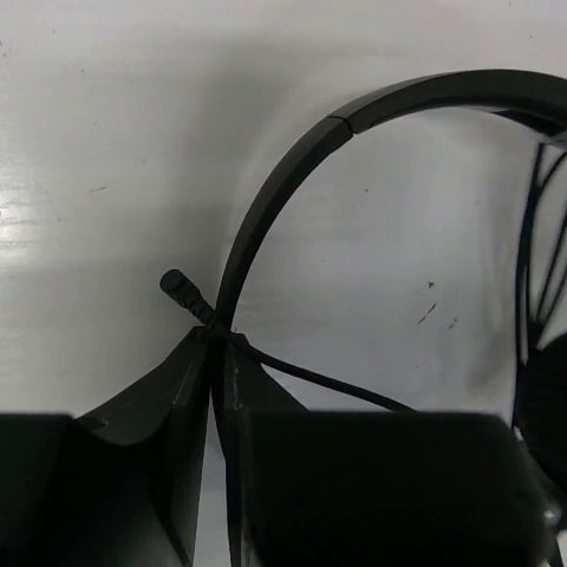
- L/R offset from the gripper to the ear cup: right 115 mm
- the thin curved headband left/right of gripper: right
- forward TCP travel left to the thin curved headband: 18 mm
